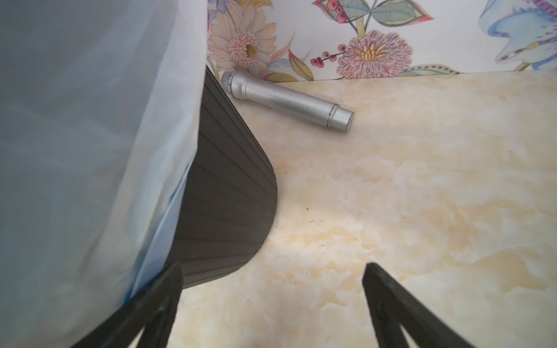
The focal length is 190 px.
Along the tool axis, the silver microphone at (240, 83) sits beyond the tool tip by 28.0 cm.
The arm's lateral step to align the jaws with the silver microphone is 5.4 cm to the left.
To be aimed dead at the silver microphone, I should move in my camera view up.
